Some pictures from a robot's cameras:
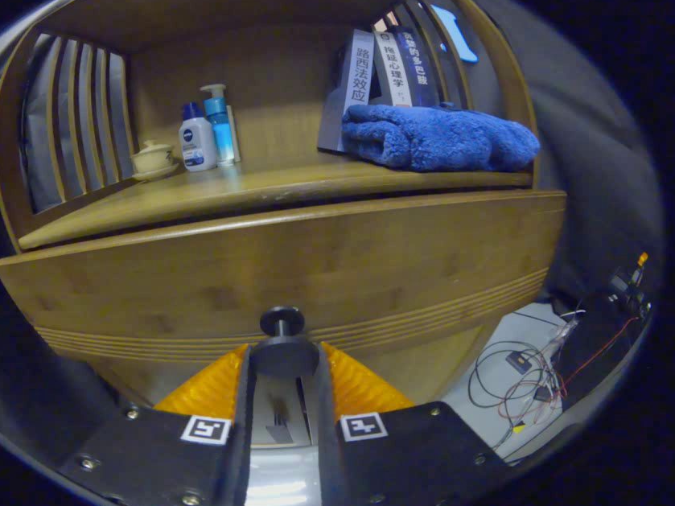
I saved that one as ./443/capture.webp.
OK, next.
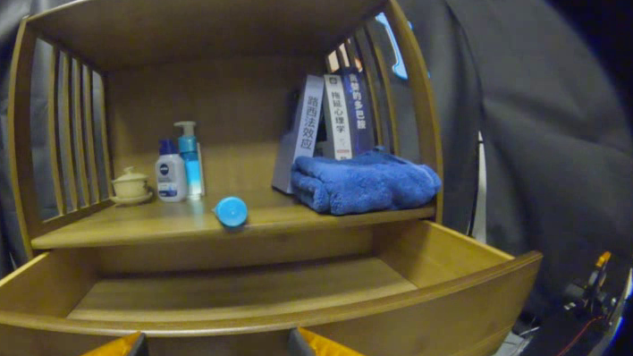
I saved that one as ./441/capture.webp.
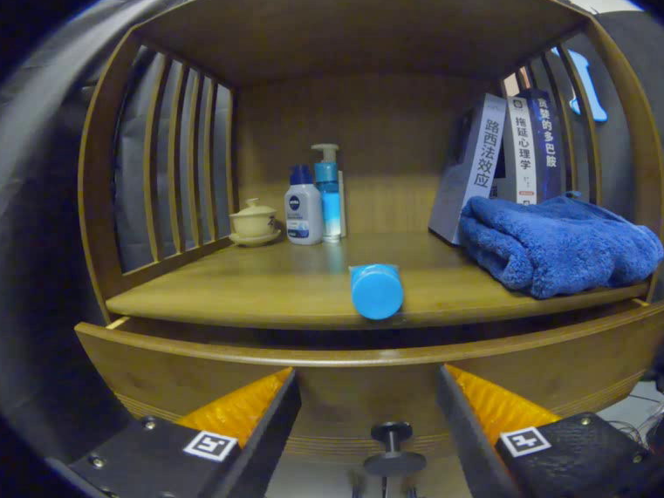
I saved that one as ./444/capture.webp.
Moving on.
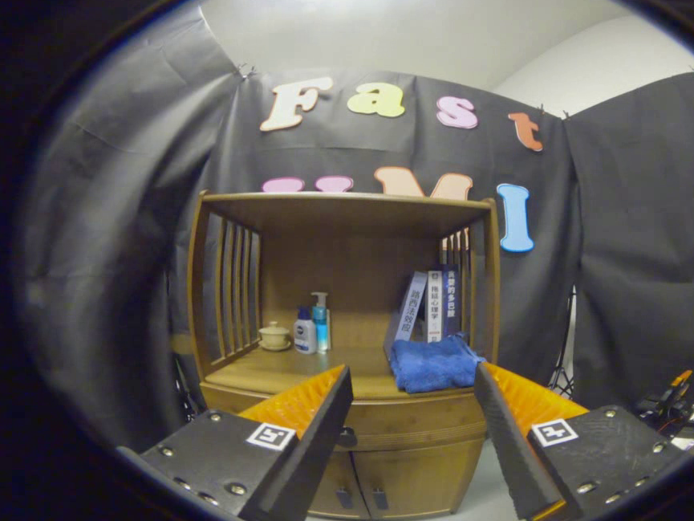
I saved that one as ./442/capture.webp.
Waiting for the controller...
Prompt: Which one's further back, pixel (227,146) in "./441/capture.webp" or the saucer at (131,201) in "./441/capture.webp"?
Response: Pixel (227,146) in "./441/capture.webp".

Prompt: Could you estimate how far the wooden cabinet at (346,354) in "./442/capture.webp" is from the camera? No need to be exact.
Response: 65 centimetres.

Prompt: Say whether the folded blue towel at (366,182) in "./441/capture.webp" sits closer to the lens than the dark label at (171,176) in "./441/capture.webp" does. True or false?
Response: True.

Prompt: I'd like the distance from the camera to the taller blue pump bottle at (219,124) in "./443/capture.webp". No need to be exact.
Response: 35 centimetres.

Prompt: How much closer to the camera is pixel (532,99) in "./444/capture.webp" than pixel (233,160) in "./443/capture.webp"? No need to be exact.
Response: 13 centimetres.

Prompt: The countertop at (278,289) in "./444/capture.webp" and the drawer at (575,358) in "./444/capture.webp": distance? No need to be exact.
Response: 24 centimetres.

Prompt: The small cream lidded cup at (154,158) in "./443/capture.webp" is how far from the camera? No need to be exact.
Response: 33 centimetres.

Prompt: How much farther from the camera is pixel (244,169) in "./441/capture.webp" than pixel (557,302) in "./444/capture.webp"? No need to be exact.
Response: 49 centimetres.

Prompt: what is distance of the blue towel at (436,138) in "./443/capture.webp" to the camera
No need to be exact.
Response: 17 centimetres.

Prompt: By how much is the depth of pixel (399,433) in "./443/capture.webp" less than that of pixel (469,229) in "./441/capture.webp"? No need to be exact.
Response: 102 centimetres.

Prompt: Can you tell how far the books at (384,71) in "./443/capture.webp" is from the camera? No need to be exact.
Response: 30 centimetres.

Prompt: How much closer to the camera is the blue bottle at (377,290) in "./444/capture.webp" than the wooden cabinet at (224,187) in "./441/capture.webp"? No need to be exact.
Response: 46 centimetres.

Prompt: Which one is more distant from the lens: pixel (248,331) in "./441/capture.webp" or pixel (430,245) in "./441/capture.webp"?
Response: Pixel (430,245) in "./441/capture.webp".

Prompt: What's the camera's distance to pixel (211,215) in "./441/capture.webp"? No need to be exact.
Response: 36 centimetres.

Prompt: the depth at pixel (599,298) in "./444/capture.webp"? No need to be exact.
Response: 15 centimetres.

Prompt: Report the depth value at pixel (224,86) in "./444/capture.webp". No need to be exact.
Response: 44 centimetres.

